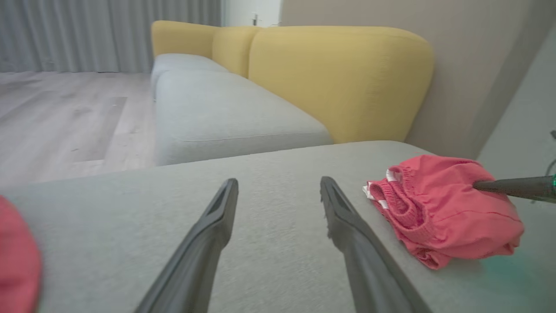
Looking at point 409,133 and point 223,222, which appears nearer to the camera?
point 223,222

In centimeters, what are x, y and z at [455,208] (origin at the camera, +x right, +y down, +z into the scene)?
(20.9, 4.9, 24.3)

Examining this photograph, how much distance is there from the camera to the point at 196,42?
235.7cm

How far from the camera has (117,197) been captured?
279 millimetres

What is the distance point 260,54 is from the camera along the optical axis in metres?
1.341

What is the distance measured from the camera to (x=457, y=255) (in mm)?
220

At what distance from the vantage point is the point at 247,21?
7.255 ft

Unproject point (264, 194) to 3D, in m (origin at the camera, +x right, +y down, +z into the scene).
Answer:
(-0.019, 0.042, 0.308)

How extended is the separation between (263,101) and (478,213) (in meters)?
0.769

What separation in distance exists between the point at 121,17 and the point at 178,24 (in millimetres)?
1053

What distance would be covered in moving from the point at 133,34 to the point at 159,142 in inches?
125.16

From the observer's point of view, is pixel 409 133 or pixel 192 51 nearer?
pixel 409 133

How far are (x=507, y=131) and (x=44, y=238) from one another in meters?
1.260

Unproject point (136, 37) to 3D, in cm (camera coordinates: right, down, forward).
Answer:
(-191.2, -174.4, 278.2)

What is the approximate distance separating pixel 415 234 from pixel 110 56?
149.91 inches

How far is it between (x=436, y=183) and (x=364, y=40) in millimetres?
599

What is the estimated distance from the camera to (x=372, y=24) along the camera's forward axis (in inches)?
38.08

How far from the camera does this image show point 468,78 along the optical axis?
676 mm

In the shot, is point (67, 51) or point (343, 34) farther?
point (67, 51)

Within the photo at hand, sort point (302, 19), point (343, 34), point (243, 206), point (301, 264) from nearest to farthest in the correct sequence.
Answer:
point (301, 264) < point (243, 206) < point (343, 34) < point (302, 19)

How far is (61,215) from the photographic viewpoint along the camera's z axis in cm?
24.0

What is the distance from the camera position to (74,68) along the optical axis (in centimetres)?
262.6

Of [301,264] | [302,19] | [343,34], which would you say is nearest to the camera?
[301,264]
